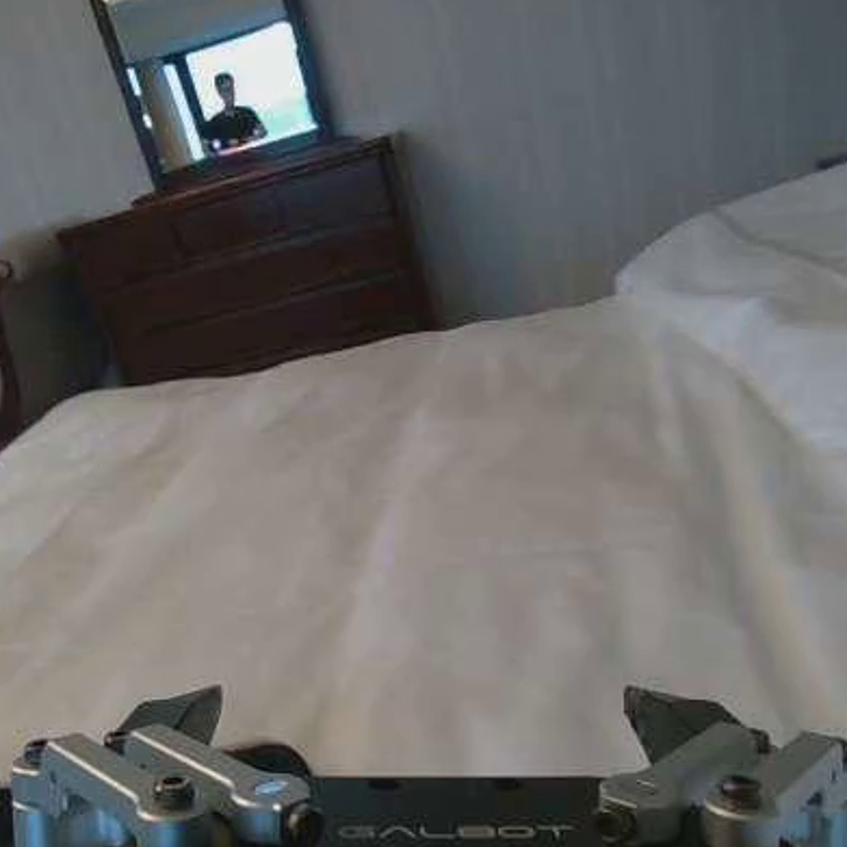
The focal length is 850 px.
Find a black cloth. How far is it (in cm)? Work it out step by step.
Position in the image: (228, 128)
Endpoints: (203, 137), (259, 118)
Apparent size = √((259 - 203)² + (137 - 118)²) = 59 px
Physical size ≈ 21.4 cm
Distance = focal length × physical size / apparent size = 850 × 21.4 / 59 = 308.3 cm
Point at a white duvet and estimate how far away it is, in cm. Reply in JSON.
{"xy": [772, 481], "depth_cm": 63.5}
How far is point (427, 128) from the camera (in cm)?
302.5
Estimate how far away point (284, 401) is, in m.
1.141
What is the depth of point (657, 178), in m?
3.029
